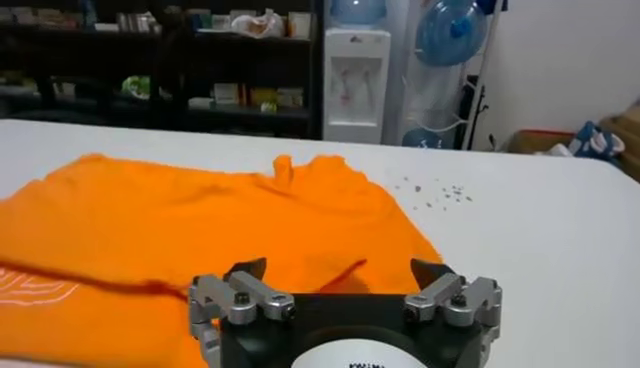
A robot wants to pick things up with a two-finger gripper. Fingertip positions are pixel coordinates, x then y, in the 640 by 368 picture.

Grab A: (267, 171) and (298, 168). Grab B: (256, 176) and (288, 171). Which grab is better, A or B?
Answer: A

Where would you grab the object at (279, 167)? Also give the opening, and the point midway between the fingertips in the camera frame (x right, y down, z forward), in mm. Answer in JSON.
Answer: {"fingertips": [[263, 172], [302, 167]], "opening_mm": 59, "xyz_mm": [-61, -23, 499]}

